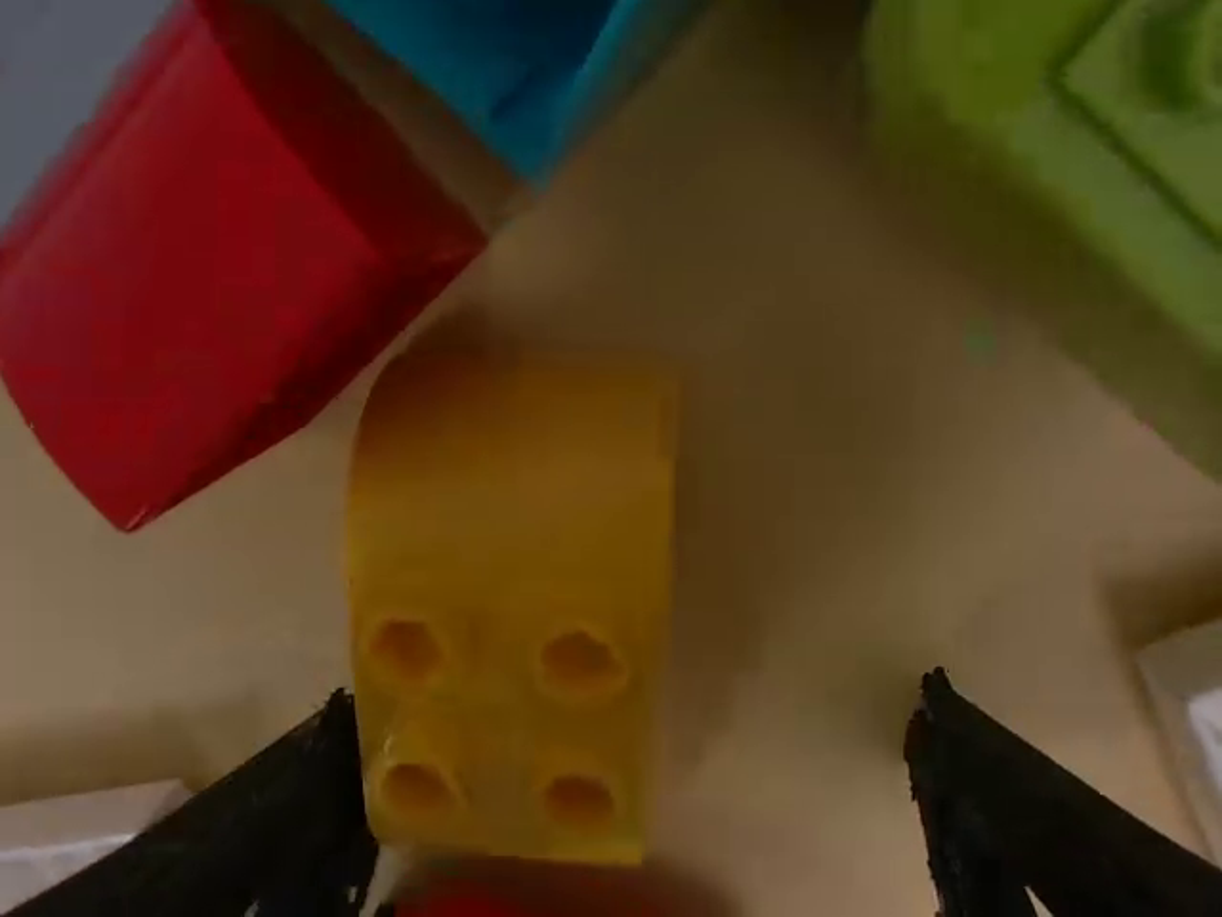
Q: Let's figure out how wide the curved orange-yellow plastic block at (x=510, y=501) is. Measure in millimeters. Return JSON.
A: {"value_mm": 31}
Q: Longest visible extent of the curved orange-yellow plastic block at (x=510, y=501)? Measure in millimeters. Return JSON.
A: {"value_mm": 55}
